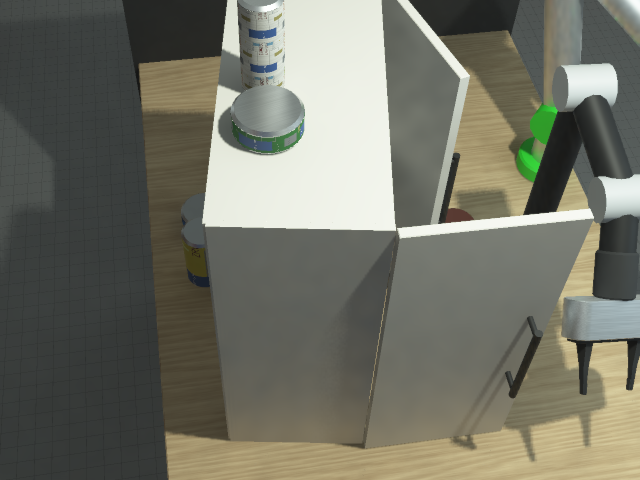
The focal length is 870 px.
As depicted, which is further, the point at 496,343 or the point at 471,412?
the point at 471,412

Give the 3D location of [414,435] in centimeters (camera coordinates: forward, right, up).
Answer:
(133.9, 14.5, -30.0)

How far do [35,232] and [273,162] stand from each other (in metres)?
1.873

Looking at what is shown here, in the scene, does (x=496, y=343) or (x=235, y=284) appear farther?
(x=496, y=343)

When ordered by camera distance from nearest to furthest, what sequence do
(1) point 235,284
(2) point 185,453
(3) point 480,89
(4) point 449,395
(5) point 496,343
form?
(1) point 235,284
(5) point 496,343
(4) point 449,395
(2) point 185,453
(3) point 480,89

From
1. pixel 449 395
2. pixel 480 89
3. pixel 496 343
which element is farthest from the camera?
pixel 480 89

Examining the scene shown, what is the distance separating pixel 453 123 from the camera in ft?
3.784

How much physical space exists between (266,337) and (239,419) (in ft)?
0.779

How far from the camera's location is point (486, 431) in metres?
1.368

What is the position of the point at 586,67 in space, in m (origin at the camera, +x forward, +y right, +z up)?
(1.175, 0.359, 0.232)

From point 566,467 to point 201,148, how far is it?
90.2 centimetres

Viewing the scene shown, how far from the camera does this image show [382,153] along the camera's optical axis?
100.6 centimetres

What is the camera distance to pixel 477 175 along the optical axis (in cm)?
171.0

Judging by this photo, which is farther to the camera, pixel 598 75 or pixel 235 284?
pixel 598 75

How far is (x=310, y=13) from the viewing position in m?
1.159

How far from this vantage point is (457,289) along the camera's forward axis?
102.9 cm

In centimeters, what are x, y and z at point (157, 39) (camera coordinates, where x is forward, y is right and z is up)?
(183.9, -34.3, 42.3)

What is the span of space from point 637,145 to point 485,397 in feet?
6.516

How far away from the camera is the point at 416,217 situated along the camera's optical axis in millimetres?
1360

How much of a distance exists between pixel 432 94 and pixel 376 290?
308 mm

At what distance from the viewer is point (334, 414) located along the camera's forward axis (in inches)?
50.33

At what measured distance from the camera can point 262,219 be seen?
3.086 feet

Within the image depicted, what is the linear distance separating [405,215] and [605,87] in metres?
0.376
